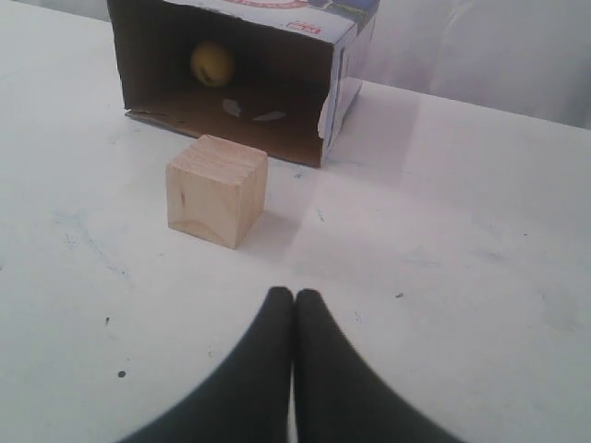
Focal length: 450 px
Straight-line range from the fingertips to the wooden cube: twenty-two centimetres.
